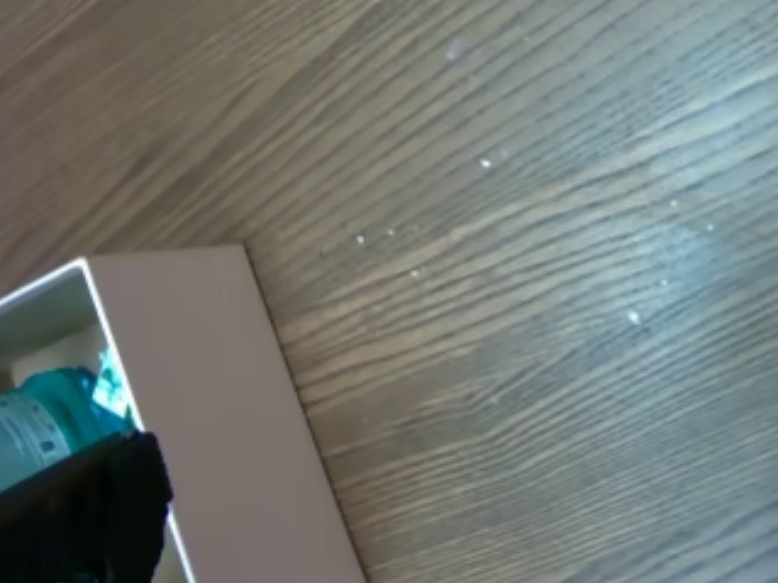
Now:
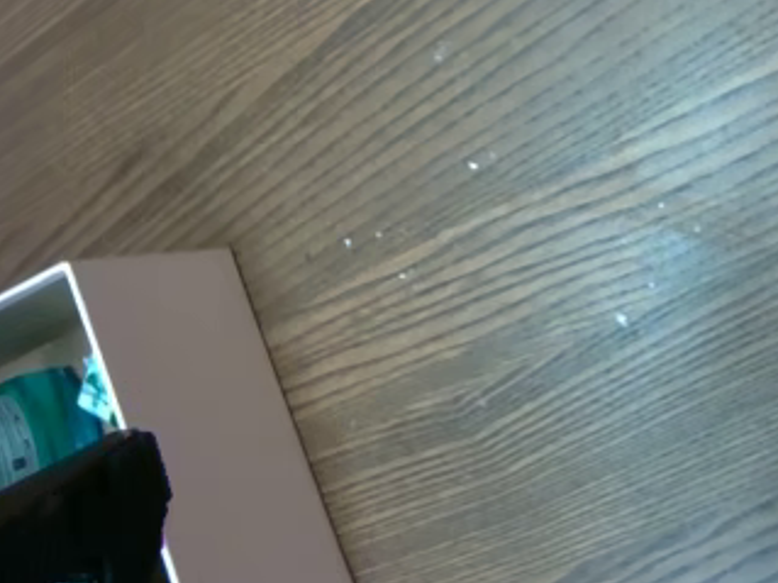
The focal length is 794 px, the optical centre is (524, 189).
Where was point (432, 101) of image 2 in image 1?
[445, 98]
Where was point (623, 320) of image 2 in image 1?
[635, 318]
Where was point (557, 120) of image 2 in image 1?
[570, 118]
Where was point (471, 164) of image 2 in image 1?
[484, 162]
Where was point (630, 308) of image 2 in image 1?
[642, 306]
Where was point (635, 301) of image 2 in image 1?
[647, 299]
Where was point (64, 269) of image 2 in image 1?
[80, 265]
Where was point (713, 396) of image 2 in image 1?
[726, 394]
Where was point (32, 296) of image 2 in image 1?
[49, 291]
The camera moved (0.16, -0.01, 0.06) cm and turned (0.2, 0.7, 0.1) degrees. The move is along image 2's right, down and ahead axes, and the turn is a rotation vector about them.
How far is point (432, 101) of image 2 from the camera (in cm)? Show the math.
Match in image 1: (445, 98)
Lens distortion: small
Without the rotation = (445, 98) rotated by (-0.2, -0.7, -0.1) degrees = (435, 101)
Parallax in x = 435 - 432 = 3 px, too small to triangulate
Estimated depth ≈ 37.9 cm
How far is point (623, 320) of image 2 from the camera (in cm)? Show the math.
Match in image 1: (635, 318)
Lens distortion: small
Without the rotation = (635, 318) rotated by (-0.2, -0.7, -0.1) degrees = (625, 320)
Parallax in x = 625 - 623 = 2 px, too small to triangulate
Estimated depth ≈ 34.9 cm
